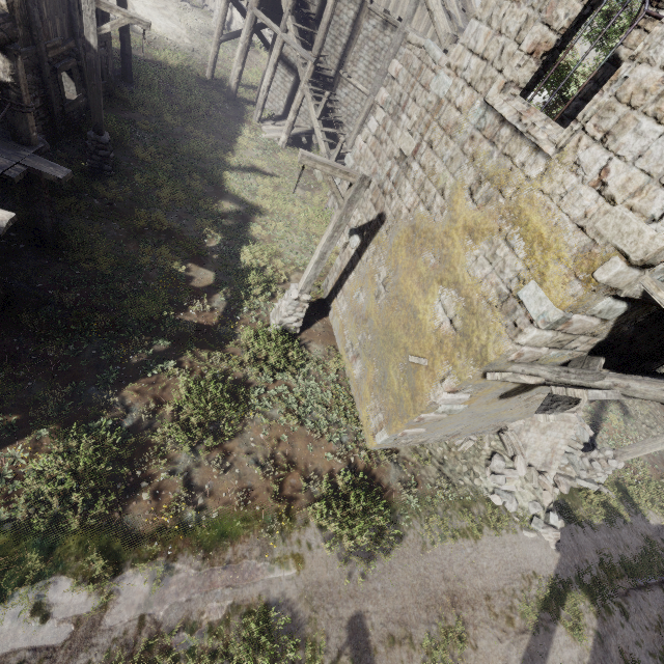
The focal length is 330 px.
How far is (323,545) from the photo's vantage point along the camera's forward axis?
672 cm

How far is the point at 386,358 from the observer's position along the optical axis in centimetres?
812

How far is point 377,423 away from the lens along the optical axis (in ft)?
27.0

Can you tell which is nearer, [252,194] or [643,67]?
[643,67]

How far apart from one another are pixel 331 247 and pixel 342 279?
252 centimetres

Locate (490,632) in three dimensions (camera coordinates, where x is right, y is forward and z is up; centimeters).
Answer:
(324, 680, -615)

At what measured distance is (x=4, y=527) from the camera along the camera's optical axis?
17.8 ft

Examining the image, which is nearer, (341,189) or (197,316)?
(197,316)

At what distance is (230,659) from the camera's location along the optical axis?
17.2ft

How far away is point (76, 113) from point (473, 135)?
1438 cm

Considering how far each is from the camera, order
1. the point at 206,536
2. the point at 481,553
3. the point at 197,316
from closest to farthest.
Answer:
the point at 206,536 → the point at 481,553 → the point at 197,316

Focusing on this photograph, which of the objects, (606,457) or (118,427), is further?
(606,457)

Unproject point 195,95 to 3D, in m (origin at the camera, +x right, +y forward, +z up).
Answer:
(-7.14, 17.38, 12.35)

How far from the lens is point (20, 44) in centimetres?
920

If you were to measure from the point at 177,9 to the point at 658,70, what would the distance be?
3342cm

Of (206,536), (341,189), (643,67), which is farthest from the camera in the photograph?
(341,189)

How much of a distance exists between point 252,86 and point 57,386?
23.9 metres

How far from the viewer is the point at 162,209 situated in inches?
454

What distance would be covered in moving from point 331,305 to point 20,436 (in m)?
8.08

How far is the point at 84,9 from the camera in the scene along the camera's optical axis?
852cm

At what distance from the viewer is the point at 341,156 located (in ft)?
63.0

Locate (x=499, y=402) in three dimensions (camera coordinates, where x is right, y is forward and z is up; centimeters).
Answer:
(381, 754, -159)

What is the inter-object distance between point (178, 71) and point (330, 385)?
65.1 feet
